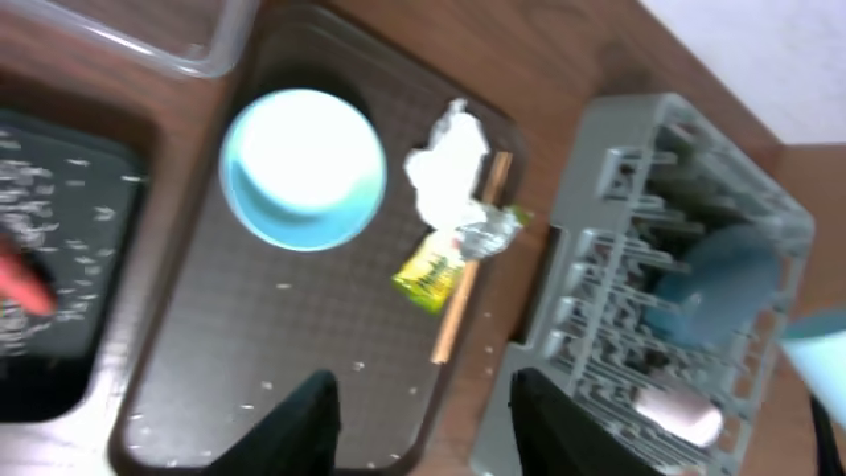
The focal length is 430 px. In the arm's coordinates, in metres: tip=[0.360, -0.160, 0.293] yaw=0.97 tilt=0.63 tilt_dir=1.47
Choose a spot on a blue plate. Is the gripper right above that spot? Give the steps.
Blue plate: at (300, 151)
Where the gripper would land: (225, 225)
Error right in the picture: about 0.060 m
Error up in the picture: about 0.059 m
Picture right, in the arm's axes = (cos(yaw), sin(yaw)) = (cos(0.97), sin(0.97)) = (0.565, 0.825)
Picture up, in the arm's axes = (-sin(yaw), cos(yaw)) = (-0.825, 0.565)
Move = error right * picture right + error up * picture up = 0.060 * (0.565, 0.825) + 0.059 * (-0.825, 0.565) = (-0.015, 0.083) m
Goal = tip + move = (0.360, -0.160) + (-0.015, 0.083) = (0.345, -0.077) m
Distance to move = sqrt((-0.015)^2 + 0.083^2) = 0.084 m
Lined up (within 0.02 m)? 0.084 >= 0.02, so no
